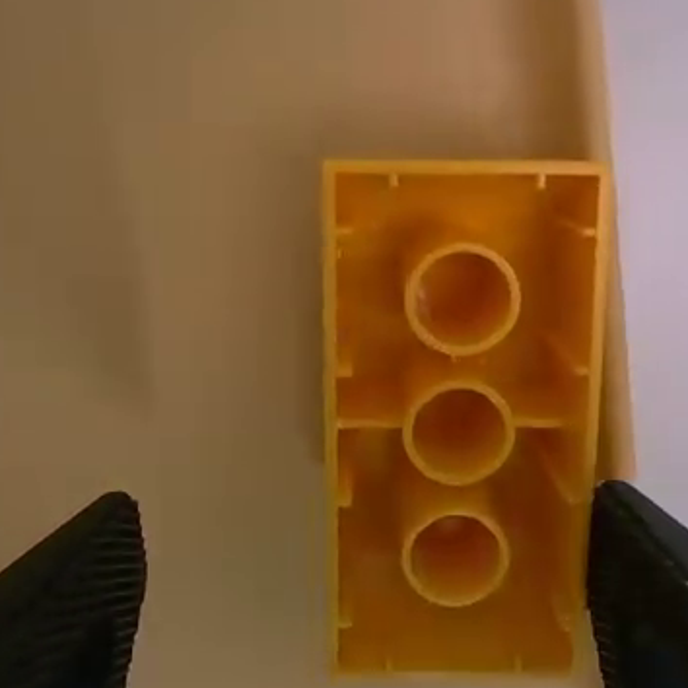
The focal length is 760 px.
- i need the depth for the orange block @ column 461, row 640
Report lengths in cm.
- roughly 9.5 centimeters
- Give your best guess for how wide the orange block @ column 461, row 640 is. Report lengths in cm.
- roughly 3.2 centimeters
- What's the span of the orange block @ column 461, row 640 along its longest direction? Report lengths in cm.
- roughly 6.3 centimeters
